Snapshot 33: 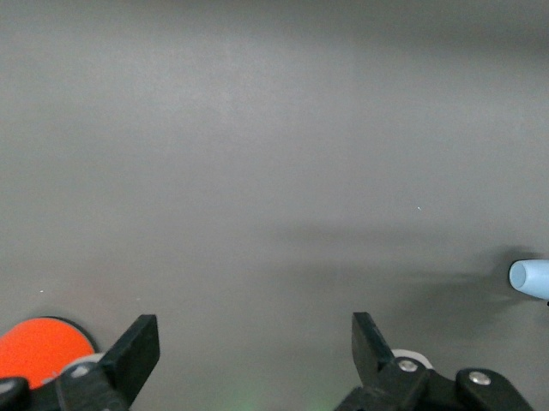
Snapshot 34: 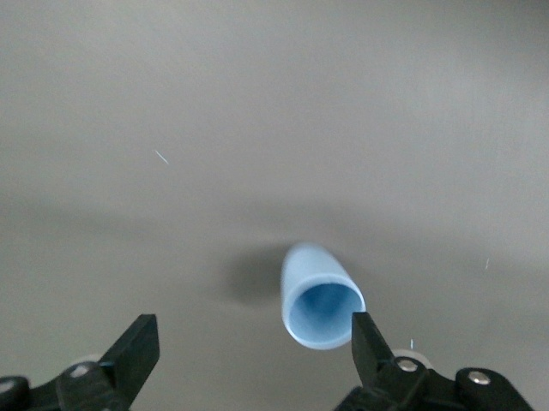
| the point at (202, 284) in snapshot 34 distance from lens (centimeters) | 41.5 |
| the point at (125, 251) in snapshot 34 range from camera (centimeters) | 39.5 |
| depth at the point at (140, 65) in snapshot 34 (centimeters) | 33.8 |
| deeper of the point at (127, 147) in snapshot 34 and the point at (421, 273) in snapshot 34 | point at (421, 273) in snapshot 34 |
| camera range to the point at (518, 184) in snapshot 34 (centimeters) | 41.2 |
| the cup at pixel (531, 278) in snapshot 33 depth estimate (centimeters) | 56.0 |
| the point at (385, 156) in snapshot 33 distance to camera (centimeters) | 57.5 |
